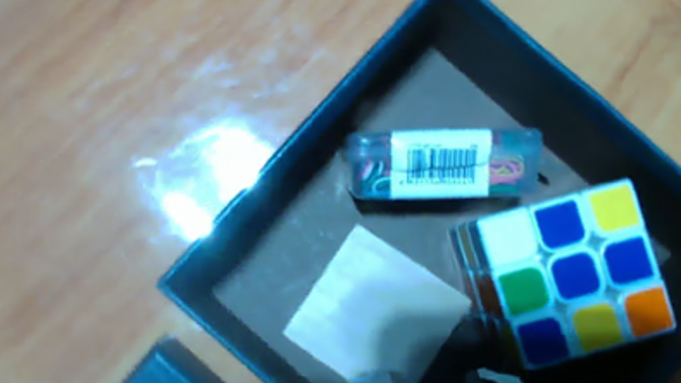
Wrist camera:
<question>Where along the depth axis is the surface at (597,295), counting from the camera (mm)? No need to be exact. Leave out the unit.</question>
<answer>274</answer>
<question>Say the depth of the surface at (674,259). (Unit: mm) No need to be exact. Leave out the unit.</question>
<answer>325</answer>
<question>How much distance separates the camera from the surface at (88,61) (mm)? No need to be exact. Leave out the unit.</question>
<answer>334</answer>
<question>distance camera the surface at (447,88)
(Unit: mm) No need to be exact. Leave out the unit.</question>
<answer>338</answer>
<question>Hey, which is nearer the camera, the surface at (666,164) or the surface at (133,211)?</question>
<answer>surface at (666,164)</answer>
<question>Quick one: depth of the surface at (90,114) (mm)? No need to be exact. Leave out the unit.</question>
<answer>332</answer>
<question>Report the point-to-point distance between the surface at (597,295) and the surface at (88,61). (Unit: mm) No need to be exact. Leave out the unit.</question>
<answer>226</answer>
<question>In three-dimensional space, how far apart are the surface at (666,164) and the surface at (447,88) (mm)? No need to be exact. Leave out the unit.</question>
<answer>100</answer>
